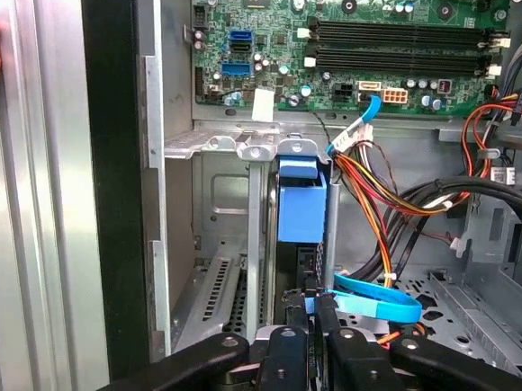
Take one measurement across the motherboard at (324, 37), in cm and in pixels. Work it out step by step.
Real span ~ 24.2 cm
Edges: (193, 37), (508, 37)
Apparent span = 508 - 193 = 315 px
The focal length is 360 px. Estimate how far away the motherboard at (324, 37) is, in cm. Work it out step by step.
Distance from the camera = focal length * real span / apparent span = 360 * 24.2 / 315 = 27.7 cm
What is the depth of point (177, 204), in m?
0.27
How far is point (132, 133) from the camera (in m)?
0.14
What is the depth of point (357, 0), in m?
0.28
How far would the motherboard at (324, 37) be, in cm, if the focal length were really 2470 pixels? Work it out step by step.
Distance from the camera = focal length * real span / apparent span = 2470 * 24.2 / 315 = 189.8 cm
